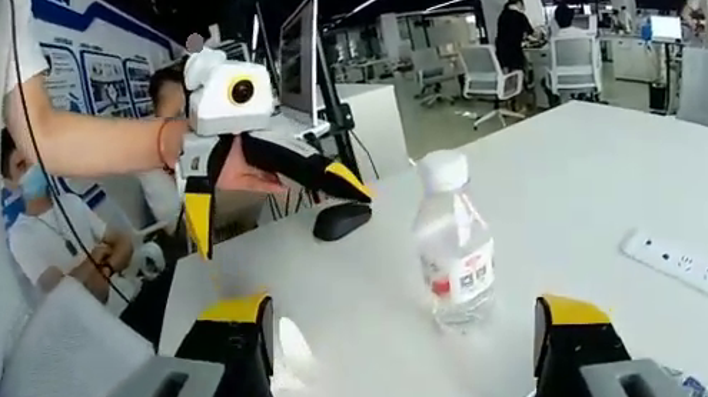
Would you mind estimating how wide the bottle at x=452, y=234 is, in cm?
About 5.2 centimetres.
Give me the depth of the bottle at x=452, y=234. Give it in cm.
About 19.8 centimetres.
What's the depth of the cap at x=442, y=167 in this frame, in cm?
About 18.9 centimetres.
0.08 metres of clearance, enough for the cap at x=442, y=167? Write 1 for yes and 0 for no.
1
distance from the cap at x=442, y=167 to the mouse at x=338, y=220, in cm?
About 30.0 centimetres.
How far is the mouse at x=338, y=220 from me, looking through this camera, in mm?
About 450 millimetres.
